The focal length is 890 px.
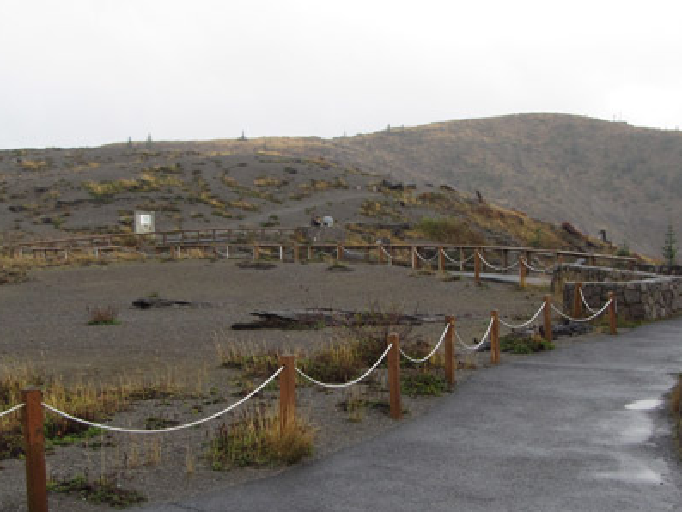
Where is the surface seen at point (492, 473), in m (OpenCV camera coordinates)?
(1.42, 2.05, 8.32)

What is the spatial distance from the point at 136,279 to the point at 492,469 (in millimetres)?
21125

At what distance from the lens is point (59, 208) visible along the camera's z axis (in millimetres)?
52803

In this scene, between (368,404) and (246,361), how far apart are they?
320cm

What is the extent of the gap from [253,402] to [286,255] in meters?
25.3

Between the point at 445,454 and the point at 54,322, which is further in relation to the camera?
the point at 54,322

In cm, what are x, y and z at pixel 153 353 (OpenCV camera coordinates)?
(-336, 175, 1580)

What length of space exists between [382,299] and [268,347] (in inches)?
345

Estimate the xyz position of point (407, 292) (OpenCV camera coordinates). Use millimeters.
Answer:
(1929, 1088, 25746)

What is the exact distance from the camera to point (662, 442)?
946cm

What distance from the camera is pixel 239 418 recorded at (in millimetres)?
10123

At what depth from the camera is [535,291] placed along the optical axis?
26616 mm

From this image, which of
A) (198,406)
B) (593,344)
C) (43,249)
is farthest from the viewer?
(43,249)

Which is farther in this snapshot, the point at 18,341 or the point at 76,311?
the point at 76,311

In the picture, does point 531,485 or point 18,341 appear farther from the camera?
point 18,341

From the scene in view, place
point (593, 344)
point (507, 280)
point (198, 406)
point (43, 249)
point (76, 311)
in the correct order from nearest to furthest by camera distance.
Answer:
point (198, 406) → point (593, 344) → point (76, 311) → point (507, 280) → point (43, 249)

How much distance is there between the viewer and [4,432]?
30.9 ft

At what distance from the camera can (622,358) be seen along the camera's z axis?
15.3 meters

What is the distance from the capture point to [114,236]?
42.5 meters

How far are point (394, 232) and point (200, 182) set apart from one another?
19.8m

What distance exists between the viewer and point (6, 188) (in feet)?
194

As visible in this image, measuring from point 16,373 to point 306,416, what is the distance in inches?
177

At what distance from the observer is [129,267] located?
3149cm
